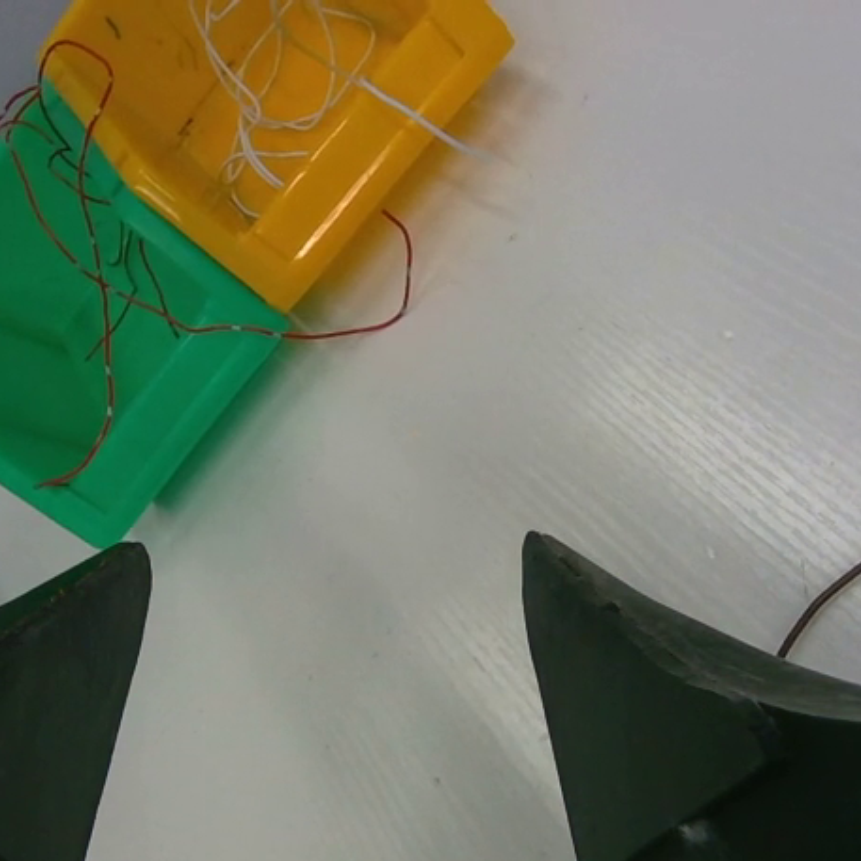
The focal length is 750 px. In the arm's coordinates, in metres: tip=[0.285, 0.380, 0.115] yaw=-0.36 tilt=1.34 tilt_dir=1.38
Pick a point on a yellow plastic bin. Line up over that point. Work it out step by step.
Yellow plastic bin: pixel (170, 123)
Going straight down, the gripper lands at: (522, 618)
Gap right in the picture ~ -0.145 m
Gap up in the picture ~ 0.258 m
Picture right, in the arm's axes = (cos(yaw), sin(yaw)) = (cos(-0.36), sin(-0.36)) = (0.936, -0.352)
Picture up, in the arm's axes = (-sin(yaw), cos(yaw)) = (0.352, 0.936)
Move = gap right * picture right + gap up * picture up = -0.145 * (0.936, -0.352) + 0.258 * (0.352, 0.936) = (-0.045, 0.293) m
New position = tip + move = (0.285, 0.380) + (-0.045, 0.293) = (0.240, 0.673) m
Length of the move = sqrt((-0.045)**2 + 0.293**2) = 0.296 m
Already lined up (within 0.02 m)? 0.296 >= 0.02, so no
